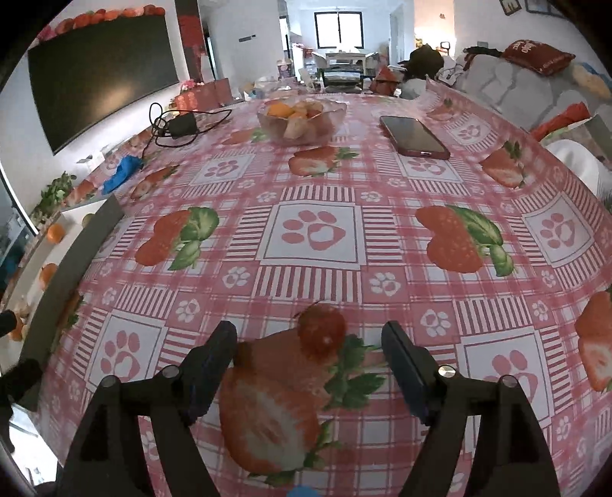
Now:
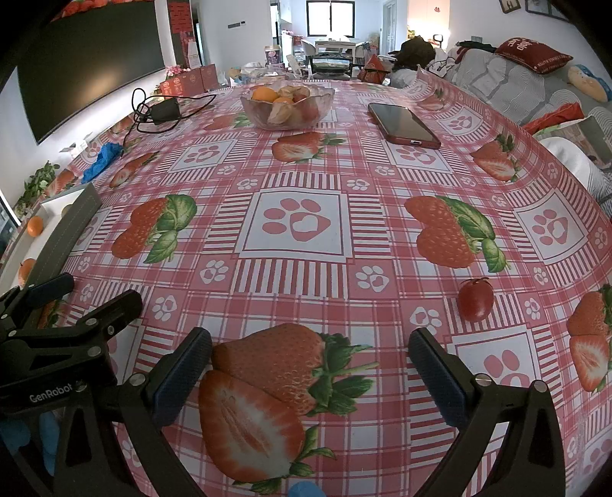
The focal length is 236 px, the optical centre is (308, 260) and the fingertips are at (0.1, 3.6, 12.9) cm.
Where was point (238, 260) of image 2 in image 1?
[259, 266]
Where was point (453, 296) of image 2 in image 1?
[462, 299]
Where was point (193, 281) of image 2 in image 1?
[216, 286]
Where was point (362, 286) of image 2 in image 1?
[375, 291]
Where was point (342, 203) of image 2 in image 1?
[356, 214]
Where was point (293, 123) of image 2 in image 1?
[308, 138]
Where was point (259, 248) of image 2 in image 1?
[279, 256]
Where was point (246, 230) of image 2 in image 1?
[266, 240]
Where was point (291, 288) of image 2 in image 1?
[309, 292]
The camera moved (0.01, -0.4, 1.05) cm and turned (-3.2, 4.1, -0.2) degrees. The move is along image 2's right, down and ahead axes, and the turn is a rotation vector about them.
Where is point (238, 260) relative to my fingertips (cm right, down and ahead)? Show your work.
Match in image 1: (259, 266)
Lens distortion: small
Corrected for the turn = (259, 266) rotated by (3.2, -4.1, 0.2) degrees = (241, 253)
Parallax in y = 253 - 260 = -7 px, too small to triangulate
Estimated depth ≈ 14.5 cm
Right of the camera = (x - centre x) · depth / focal length = (238 - 308) · 14.5 / 236 = -4.3 cm
Down from the camera = (y - centre y) · depth / focal length = (260 - 260) · 14.5 / 236 = 0.0 cm
From the fingertips = (right, down, depth) - fingertips = (-4.3, 0.0, 14.5) - (0.1, 3.6, 12.9) = (-4.4, -3.6, 1.6) cm
Would closing now pinch that exact spot? no
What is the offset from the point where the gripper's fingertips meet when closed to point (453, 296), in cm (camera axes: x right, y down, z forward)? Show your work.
Match in image 1: (462, 299)
Lens distortion: too large to triangulate
Estimated depth ≈ 12.5 cm
Right of the camera ≈ 9.0 cm
Down from the camera ≈ 2.2 cm
From the fingertips = (right, down, depth) - fingertips = (9.0, 2.2, 12.5) - (0.1, 3.6, 12.9) = (8.9, -1.4, -0.4) cm
Would closing now pinch that exact spot? no
